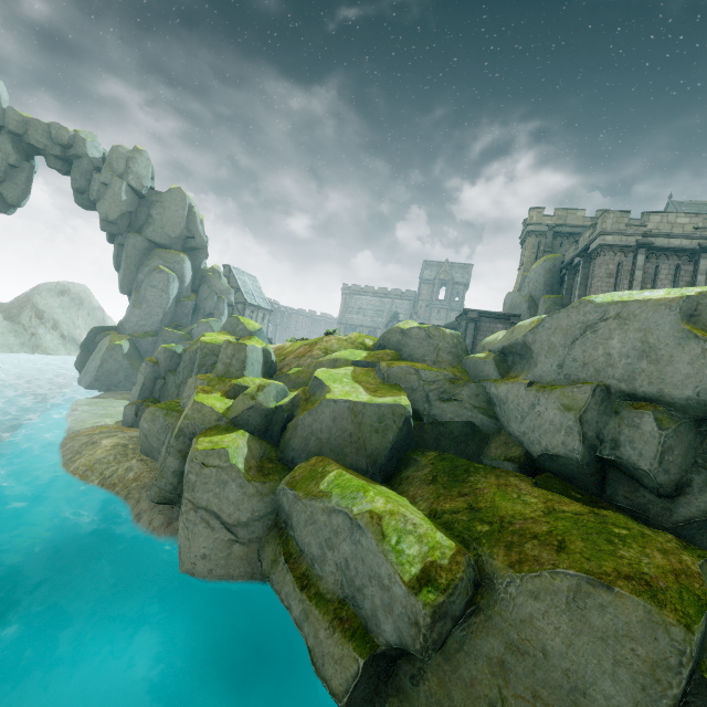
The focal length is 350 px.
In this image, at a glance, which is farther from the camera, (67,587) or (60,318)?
(60,318)

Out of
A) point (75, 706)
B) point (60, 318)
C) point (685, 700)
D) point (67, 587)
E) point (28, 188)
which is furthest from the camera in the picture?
point (60, 318)

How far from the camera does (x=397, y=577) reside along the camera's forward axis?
282 inches

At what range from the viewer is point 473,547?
8.38 m

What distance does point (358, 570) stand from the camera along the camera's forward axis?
8211mm

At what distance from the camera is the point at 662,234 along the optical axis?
20203 mm

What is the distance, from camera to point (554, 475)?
11.5 metres

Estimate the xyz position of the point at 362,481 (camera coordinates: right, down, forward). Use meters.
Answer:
(0.27, 3.72, 10.31)

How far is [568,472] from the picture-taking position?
35.0ft

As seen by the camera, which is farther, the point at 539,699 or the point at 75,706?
the point at 75,706

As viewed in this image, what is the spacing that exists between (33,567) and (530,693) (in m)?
17.9

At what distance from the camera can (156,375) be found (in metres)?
24.8

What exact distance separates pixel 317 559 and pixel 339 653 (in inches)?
84.2

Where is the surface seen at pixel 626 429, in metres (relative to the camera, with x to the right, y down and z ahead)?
(7.36, 2.04, 9.52)

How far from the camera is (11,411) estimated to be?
119ft

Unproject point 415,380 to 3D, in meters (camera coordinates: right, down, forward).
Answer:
(2.76, 1.20, 15.62)

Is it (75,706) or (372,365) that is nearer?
(75,706)

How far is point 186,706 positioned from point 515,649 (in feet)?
26.2

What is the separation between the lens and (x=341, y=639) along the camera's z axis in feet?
25.6

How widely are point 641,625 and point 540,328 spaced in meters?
8.48

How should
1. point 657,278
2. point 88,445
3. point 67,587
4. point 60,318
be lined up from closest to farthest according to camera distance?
point 67,587
point 88,445
point 657,278
point 60,318

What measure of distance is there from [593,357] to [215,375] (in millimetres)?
15338

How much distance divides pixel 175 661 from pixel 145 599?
2771mm
